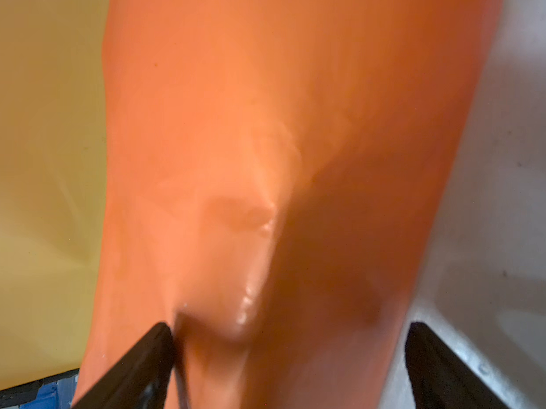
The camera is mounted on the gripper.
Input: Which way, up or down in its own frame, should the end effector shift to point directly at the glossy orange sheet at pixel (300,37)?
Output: Up
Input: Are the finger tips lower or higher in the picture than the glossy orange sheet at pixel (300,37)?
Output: Lower
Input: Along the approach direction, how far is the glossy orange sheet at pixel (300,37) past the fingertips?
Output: ~6 mm
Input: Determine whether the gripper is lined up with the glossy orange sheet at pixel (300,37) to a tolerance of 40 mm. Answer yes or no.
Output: No
